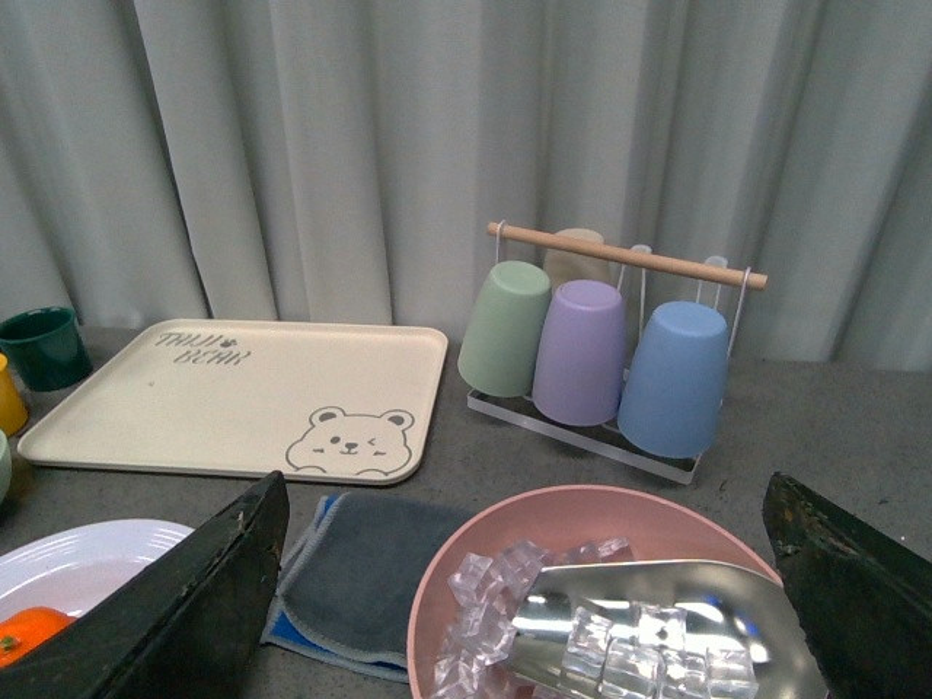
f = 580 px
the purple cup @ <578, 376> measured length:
4.8 inches
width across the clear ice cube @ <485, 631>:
1.3 inches
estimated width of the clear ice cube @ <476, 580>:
1.1 inches
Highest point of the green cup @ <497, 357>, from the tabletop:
6.4 inches
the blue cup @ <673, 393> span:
4.7 inches
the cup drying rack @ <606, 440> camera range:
20.9 inches
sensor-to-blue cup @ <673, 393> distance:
16.9 inches
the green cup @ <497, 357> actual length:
4.8 inches
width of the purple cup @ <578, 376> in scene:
2.7 inches
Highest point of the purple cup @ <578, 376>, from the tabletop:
6.5 inches
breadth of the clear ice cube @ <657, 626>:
0.9 inches
